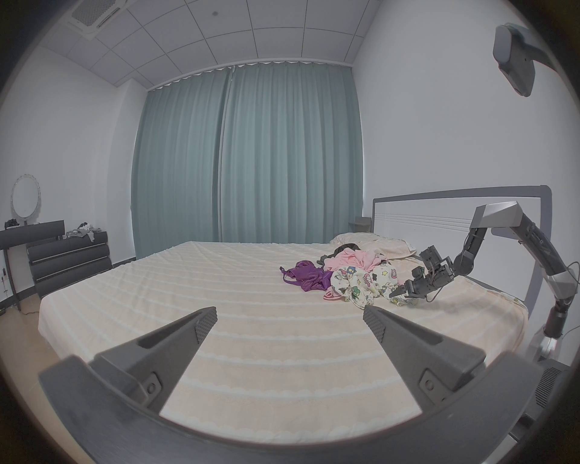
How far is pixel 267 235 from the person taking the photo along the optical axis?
1810 mm

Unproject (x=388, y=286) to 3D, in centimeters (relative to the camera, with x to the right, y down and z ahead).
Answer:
(38.2, 20.9, 52.2)

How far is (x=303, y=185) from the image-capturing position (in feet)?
5.715

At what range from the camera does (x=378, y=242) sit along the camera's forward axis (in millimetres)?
1000

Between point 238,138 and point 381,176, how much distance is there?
1.657 metres

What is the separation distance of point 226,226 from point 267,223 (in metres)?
0.506

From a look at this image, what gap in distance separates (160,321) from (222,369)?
25.7 cm

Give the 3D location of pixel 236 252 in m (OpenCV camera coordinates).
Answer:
(-0.393, 0.157, 1.136)

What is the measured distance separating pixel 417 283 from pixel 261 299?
53.5 cm

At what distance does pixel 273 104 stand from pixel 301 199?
1288mm

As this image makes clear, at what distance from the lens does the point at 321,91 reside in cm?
159.8

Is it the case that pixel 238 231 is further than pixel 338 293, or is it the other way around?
pixel 238 231

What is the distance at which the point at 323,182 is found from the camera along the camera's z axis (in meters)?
1.753

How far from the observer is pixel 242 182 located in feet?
5.685

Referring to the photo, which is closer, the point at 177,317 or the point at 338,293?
the point at 177,317

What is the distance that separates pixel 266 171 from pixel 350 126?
1.220 m

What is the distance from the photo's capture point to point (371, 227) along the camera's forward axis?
1.561 metres

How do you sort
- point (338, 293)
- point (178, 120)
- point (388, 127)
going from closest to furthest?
1. point (338, 293)
2. point (388, 127)
3. point (178, 120)

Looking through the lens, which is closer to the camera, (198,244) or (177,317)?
(177,317)

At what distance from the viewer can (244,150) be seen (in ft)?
5.528

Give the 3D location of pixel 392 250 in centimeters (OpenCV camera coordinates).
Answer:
(70.0, 12.5, 94.1)

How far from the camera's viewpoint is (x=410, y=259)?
896 mm

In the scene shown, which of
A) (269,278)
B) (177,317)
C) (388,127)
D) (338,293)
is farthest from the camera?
(388,127)
